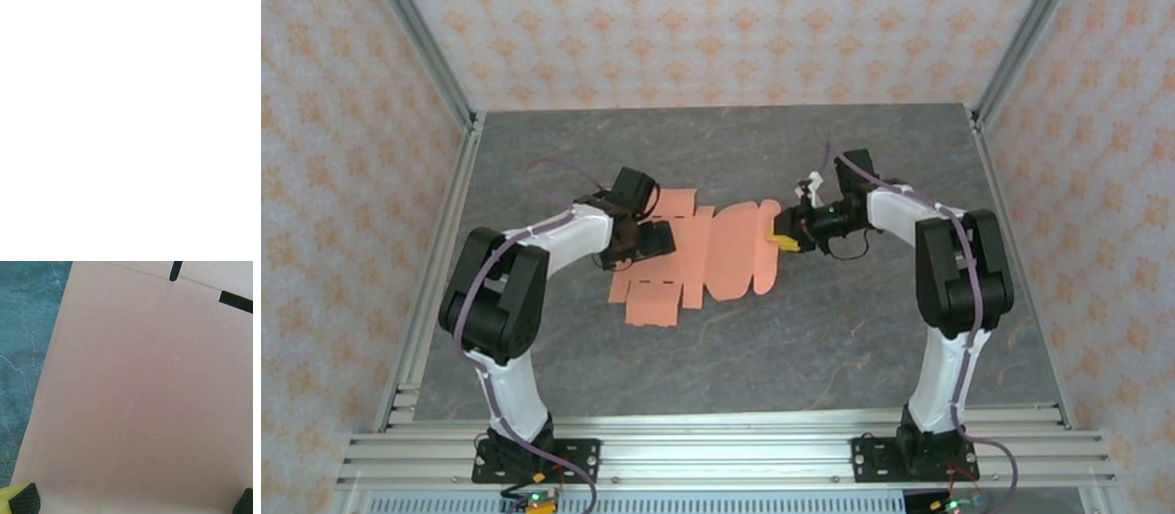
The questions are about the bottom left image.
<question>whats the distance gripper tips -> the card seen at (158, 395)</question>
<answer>About 1.6 in.</answer>
